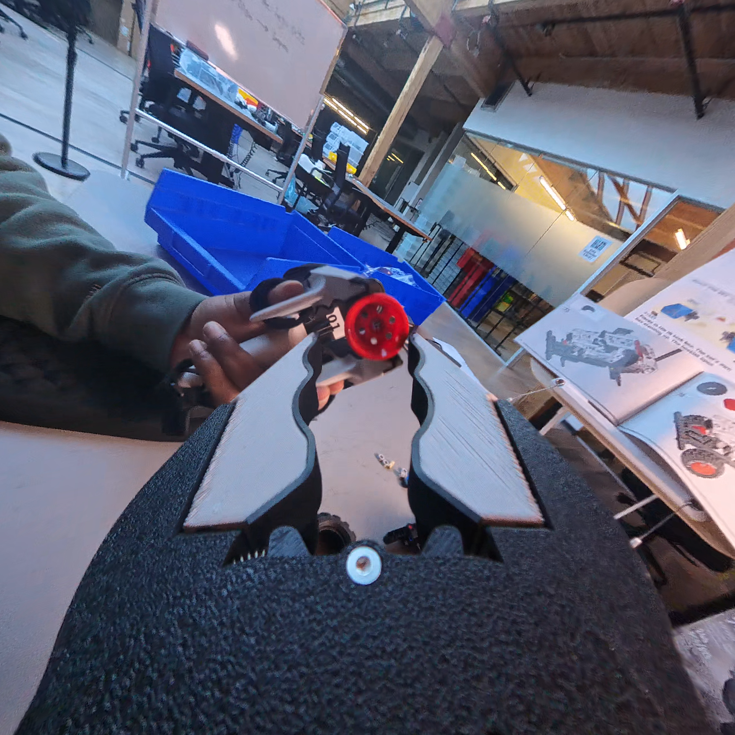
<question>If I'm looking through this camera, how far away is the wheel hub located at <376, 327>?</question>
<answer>0.149 m.</answer>
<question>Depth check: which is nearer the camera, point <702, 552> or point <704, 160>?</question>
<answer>Point <702, 552>.</answer>
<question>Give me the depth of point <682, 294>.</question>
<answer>0.441 m.</answer>
